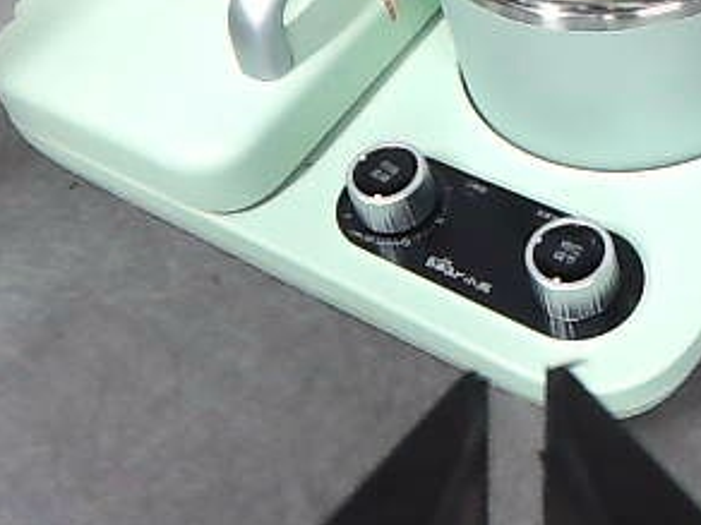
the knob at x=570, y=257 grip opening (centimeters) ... 3.1
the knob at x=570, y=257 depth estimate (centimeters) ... 39.4
